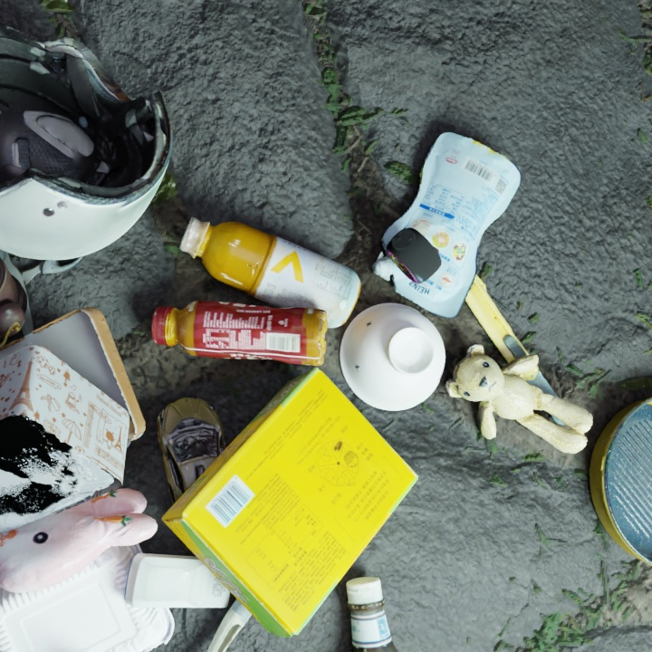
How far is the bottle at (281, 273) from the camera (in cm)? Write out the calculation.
Edges: (185, 232), (355, 305)
True size ≈ 19.3 cm
Apparent size = √((355 - 185)² + (305 - 232)²) = 185 px
Focal length ≈ 830 px
Depth = focal length · true size / apparent size = 830 · 19.3 / 185 = 86.6 cm
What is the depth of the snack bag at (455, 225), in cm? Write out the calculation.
Edges: (486, 146), (408, 301)
True size ≈ 19.1 cm
Apparent size = √((486 - 408)² + (301 - 146)²) = 174 px
Depth = focal length · true size / apparent size = 830 · 19.1 / 174 = 91.1 cm
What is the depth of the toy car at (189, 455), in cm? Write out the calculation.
Edges: (167, 404), (185, 492)
True size ≈ 9.1 cm
Apparent size = √((185 - 167)² + (492 - 404)²) = 90 px
Depth = focal length · true size / apparent size = 830 · 9.1 / 90 = 83.9 cm
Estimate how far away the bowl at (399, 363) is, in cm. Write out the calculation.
Edges: (392, 302), (392, 411)
True size ≈ 11.4 cm
Apparent size = 411 - 302 = 109 px
Depth = focal length · true size / apparent size = 830 · 11.4 / 109 = 86.8 cm
